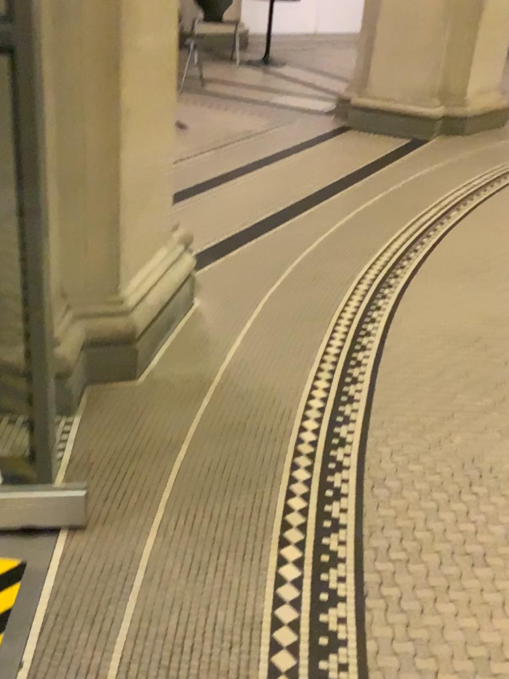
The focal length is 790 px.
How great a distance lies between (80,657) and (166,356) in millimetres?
1264

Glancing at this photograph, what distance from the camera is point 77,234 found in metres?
2.40

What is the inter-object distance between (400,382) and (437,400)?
0.15m

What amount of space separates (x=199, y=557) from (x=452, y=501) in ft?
2.36

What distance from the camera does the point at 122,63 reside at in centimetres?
232

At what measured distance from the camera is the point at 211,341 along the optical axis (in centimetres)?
287

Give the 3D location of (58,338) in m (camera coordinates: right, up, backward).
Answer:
(-0.54, 0.00, -2.14)

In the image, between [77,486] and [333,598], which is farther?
[77,486]

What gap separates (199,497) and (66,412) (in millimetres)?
425

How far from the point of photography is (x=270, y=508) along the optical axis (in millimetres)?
2097

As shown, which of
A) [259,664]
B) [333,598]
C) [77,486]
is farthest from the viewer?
[77,486]

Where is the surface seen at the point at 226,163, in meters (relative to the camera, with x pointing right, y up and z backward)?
(-0.18, 1.11, -4.91)

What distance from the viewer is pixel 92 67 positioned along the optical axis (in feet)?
7.37

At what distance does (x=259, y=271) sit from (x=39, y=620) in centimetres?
206

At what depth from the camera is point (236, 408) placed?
8.20ft

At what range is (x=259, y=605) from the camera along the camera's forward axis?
1802mm

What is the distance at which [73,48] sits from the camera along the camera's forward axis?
216cm

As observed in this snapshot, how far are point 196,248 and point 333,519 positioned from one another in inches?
73.4

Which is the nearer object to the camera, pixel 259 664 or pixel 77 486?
pixel 259 664

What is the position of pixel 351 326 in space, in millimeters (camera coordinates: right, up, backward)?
(378, 50, -3079)

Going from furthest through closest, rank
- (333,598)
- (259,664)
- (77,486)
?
(77,486) → (333,598) → (259,664)

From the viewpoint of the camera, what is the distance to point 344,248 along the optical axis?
3824mm
